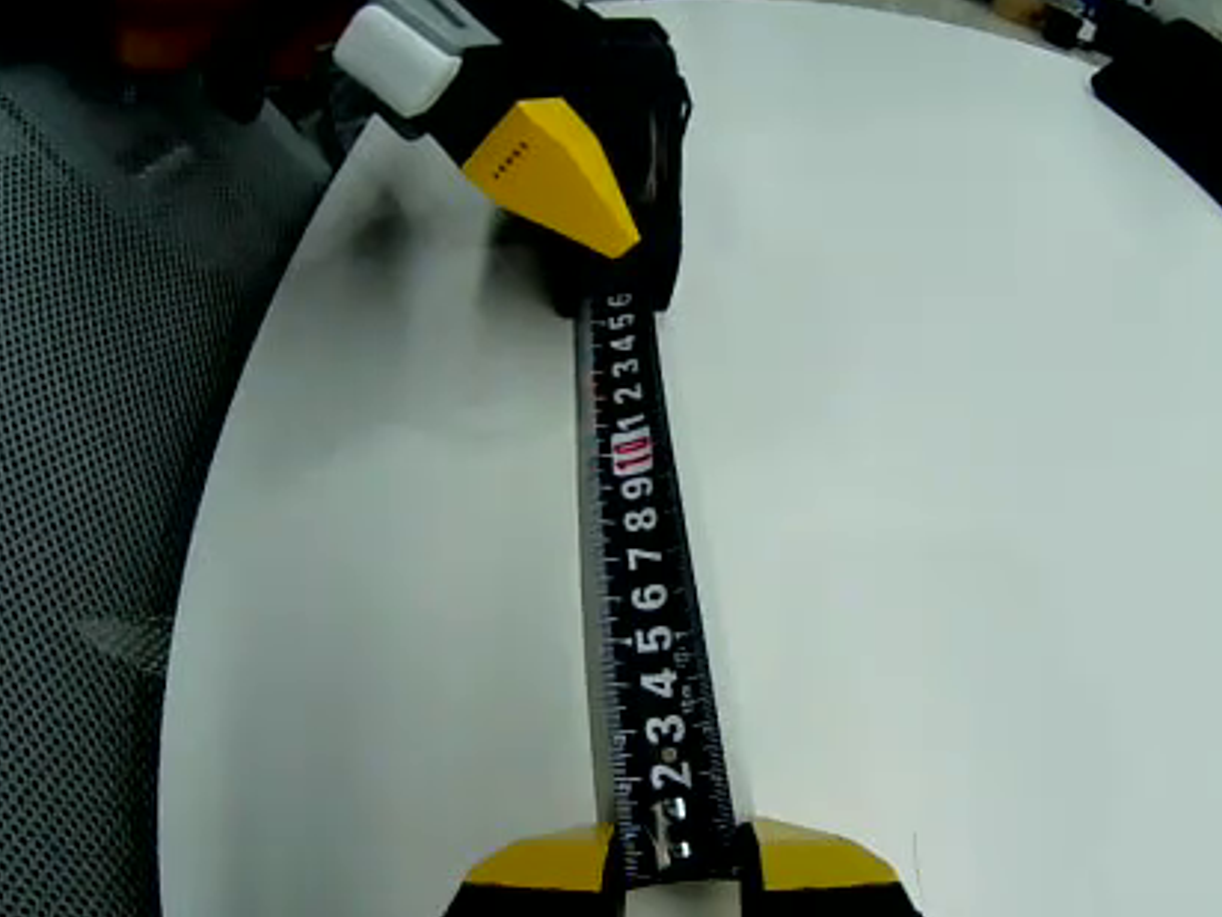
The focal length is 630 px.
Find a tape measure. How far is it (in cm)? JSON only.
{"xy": [654, 698], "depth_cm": 12.7}
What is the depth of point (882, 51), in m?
0.332
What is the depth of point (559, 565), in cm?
15.3
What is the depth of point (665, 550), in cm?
14.2
